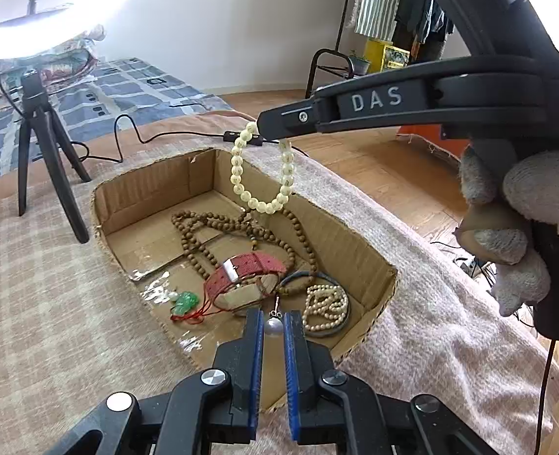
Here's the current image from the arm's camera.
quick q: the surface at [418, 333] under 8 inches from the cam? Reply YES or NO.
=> NO.
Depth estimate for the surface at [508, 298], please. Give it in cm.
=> Approximately 11.7 centimeters.
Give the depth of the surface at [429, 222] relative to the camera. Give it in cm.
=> Approximately 103.8 centimeters.
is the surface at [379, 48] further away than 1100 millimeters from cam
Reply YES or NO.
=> YES.
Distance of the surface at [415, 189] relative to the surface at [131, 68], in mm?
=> Approximately 1316 millimeters.
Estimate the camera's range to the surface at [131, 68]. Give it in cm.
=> Approximately 103.8 centimeters.
